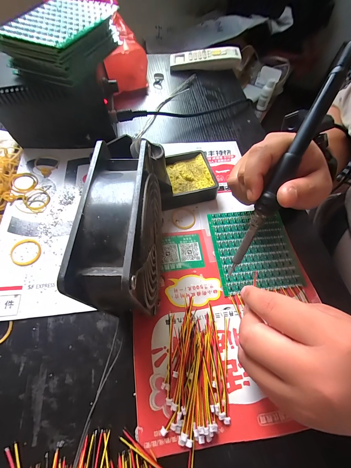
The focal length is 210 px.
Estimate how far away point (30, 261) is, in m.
0.24
